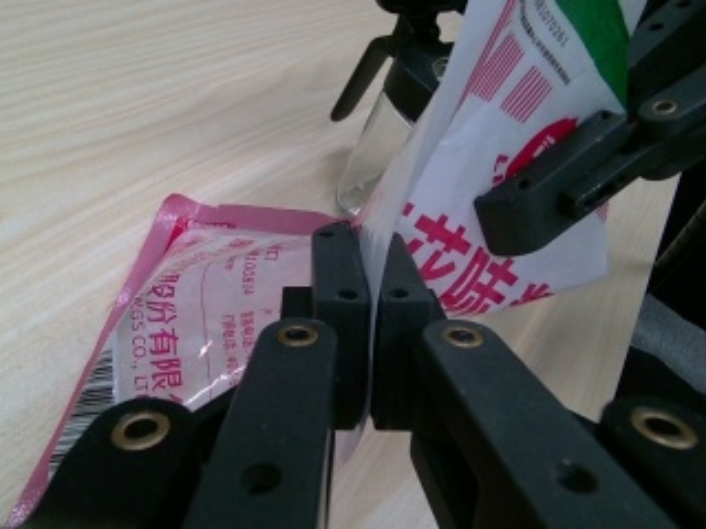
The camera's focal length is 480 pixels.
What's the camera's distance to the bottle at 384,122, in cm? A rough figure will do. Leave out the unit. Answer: 21
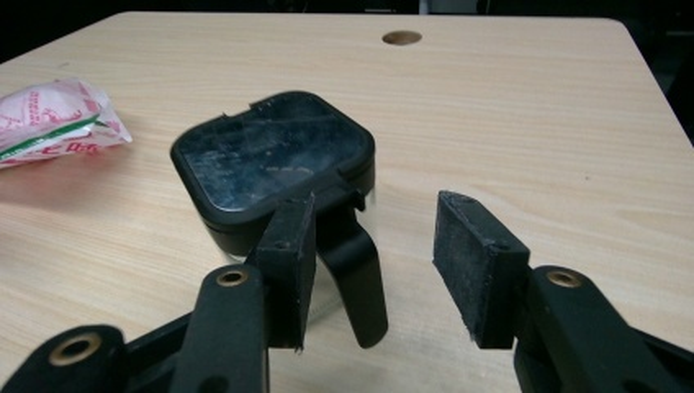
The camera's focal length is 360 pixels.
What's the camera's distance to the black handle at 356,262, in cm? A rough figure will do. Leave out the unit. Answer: 12
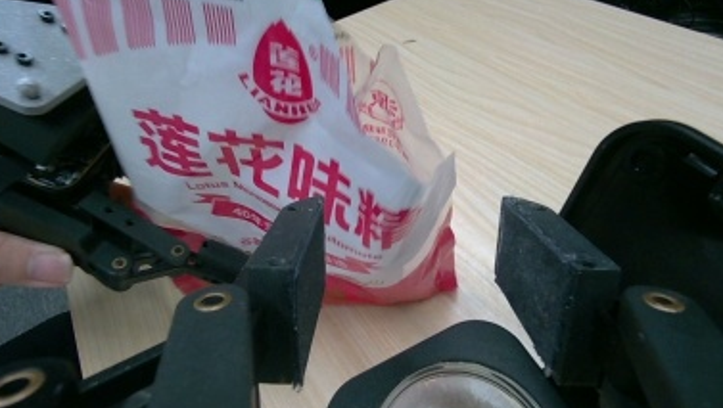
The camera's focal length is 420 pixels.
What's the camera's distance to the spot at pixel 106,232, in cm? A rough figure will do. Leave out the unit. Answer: 18
